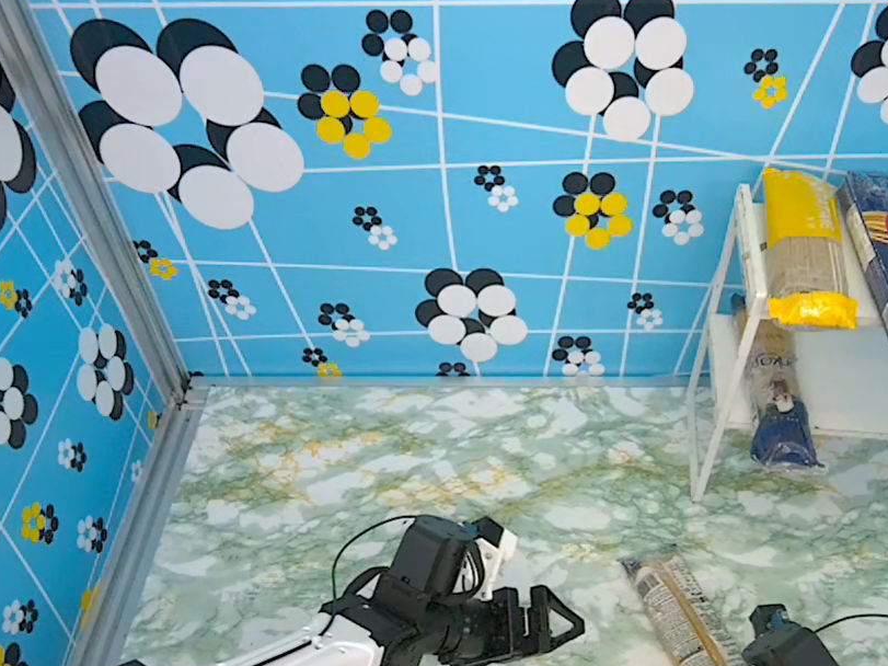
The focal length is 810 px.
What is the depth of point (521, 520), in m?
1.07
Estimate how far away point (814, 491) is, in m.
1.09
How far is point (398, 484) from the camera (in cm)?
110.6
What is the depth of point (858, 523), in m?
1.06
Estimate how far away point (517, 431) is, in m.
1.17
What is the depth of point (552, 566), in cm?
102.6
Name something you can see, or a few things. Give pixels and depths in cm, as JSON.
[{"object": "dark blue clear spaghetti bag", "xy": [784, 432], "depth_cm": 90.0}]
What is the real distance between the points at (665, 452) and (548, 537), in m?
0.22
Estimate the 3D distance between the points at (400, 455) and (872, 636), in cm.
65.3
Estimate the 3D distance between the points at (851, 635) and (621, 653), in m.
0.28
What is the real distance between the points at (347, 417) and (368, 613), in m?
0.56
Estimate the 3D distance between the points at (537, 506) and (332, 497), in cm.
27.8
